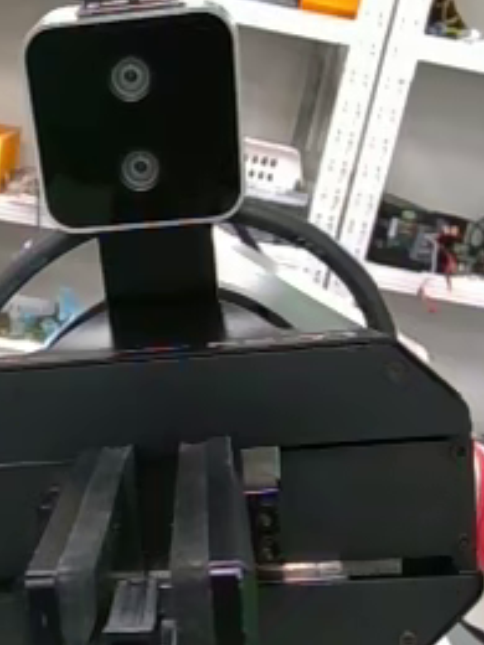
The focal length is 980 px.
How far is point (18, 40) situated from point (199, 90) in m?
2.699

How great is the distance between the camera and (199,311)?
0.224 metres

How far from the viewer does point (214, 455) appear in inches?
6.82

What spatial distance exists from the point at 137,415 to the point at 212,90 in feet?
0.214

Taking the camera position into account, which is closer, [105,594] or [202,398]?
[105,594]

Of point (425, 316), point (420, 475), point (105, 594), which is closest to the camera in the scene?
point (105, 594)

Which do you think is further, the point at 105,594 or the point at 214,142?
the point at 214,142

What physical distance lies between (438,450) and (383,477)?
11mm

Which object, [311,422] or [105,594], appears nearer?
[105,594]

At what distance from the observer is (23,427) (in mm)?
188

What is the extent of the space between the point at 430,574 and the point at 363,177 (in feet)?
7.701

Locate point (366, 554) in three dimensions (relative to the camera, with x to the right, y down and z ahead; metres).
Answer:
(0.024, 0.045, 0.187)

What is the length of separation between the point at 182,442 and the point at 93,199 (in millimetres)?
56

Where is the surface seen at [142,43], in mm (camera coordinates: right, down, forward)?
(-19, -53, 192)

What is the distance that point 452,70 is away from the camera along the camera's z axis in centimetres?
289.4

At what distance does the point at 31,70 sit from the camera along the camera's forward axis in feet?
0.634

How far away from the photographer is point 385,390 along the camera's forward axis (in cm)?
18.3

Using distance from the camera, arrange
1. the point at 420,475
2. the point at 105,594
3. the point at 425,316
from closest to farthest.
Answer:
the point at 105,594 → the point at 420,475 → the point at 425,316

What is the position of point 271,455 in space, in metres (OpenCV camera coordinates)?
(0.005, 0.025, 0.186)

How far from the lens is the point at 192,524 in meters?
0.145

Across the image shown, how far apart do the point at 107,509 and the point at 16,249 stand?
2.630 metres

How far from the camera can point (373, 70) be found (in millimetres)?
2423

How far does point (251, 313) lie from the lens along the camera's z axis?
239 mm
